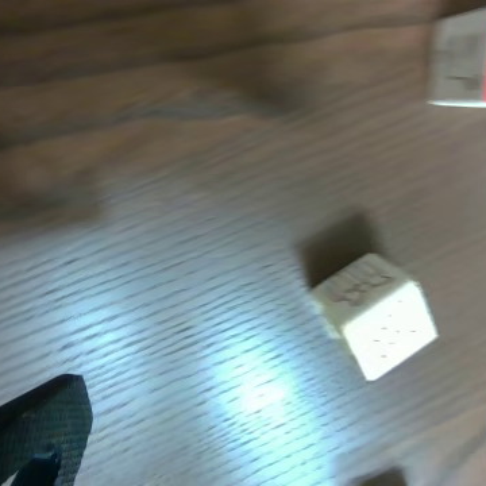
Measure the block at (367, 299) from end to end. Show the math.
Physical size: about 3.9 cm
Opposite edges: (346, 268), (406, 358)
Size in the image = sqrt((406 - 346)^2 + (358 - 268)^2) = 108 px
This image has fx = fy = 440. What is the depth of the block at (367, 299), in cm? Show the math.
Depth = focal length * physical size / size in the image = 440 * 3.9 / 108 = 15.9 cm
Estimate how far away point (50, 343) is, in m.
0.146
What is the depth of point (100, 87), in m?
0.130
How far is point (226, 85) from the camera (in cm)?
14.2
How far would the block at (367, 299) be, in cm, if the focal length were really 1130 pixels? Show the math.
Depth = focal length * physical size / size in the image = 1130 * 3.9 / 108 = 40.8 cm
